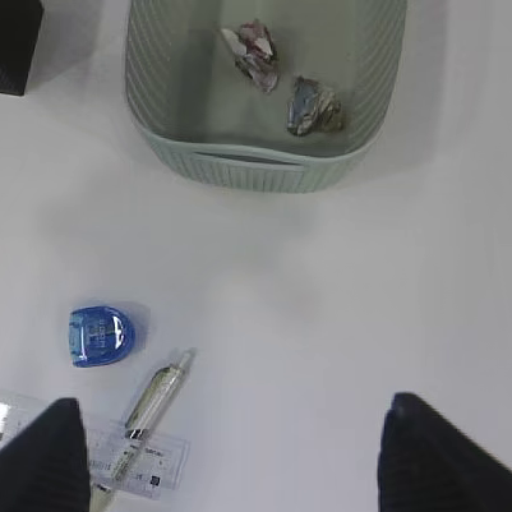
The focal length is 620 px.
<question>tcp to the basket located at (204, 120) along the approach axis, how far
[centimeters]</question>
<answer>34.7 cm in the pointing direction.</answer>
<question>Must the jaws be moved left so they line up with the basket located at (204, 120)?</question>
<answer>yes</answer>
